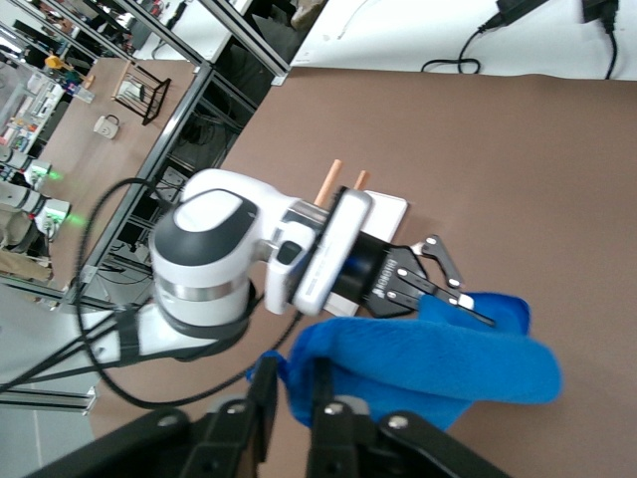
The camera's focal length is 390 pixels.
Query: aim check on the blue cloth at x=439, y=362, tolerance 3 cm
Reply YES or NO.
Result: NO
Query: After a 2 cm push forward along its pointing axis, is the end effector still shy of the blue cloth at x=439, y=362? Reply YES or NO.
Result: NO
